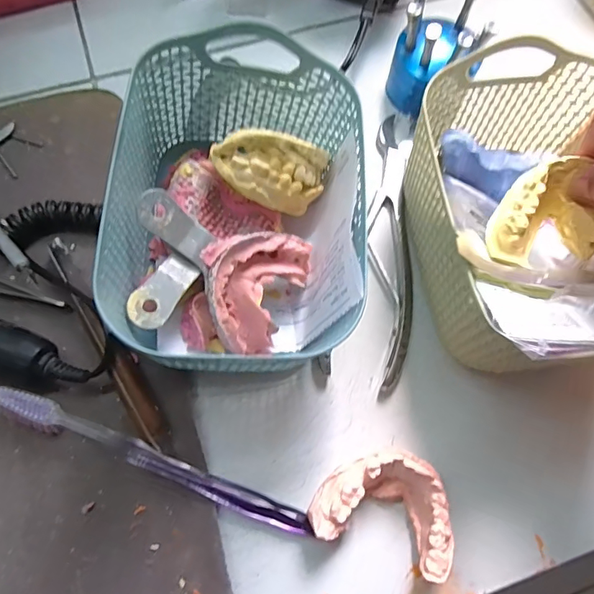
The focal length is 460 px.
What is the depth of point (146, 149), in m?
0.210
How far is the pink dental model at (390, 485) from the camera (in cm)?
24.2
